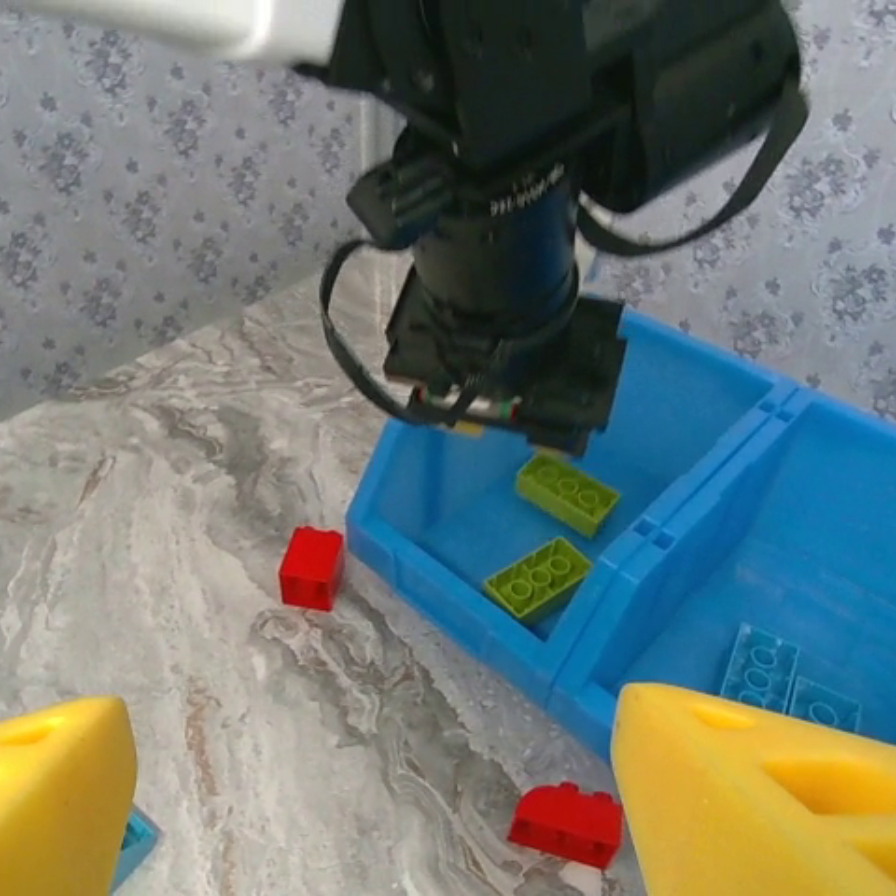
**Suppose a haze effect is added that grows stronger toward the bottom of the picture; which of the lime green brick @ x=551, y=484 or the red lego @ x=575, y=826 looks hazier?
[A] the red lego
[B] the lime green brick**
A

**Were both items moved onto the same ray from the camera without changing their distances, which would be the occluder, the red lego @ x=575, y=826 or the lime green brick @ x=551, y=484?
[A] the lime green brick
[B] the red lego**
B

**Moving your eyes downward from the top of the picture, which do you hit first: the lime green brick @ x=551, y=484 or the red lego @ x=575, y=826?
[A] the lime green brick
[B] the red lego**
A

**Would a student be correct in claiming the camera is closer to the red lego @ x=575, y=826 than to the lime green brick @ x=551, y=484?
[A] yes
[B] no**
A

